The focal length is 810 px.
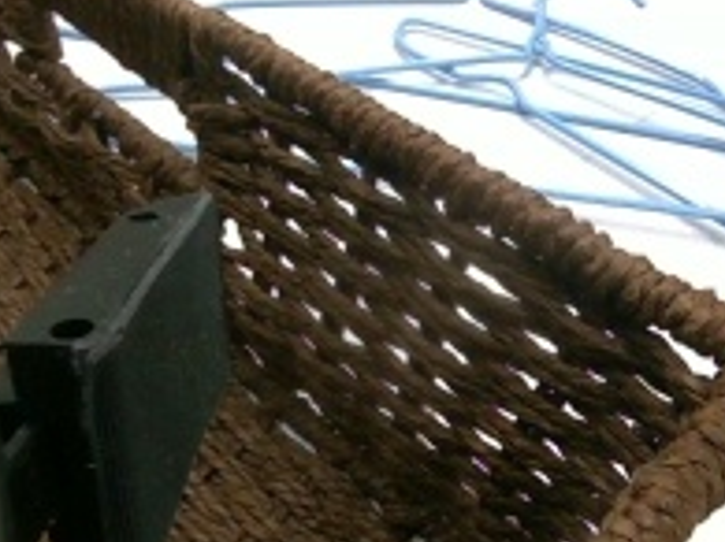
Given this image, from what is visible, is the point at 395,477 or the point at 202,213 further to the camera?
the point at 395,477

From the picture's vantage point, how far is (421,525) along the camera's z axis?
21.4cm

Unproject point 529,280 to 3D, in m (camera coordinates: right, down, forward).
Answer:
(0.031, 0.002, 0.146)

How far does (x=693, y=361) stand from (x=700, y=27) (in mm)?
364

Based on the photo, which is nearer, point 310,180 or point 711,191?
point 310,180

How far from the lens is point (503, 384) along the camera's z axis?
0.162 meters

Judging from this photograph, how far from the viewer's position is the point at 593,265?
5.17 inches

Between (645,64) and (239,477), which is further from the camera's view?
(645,64)

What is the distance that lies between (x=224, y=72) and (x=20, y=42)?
0.110m

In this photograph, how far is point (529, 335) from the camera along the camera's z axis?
15.2 cm

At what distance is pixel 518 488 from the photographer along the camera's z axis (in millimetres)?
174

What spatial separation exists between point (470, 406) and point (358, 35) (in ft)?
0.924

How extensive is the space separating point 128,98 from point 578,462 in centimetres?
27.6

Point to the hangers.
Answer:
(685, 113)

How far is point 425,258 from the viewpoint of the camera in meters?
0.165

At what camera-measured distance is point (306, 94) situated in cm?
17.3

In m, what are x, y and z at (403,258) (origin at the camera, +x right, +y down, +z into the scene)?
(0.009, -0.003, 0.171)

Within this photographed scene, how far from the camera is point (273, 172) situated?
0.196 meters
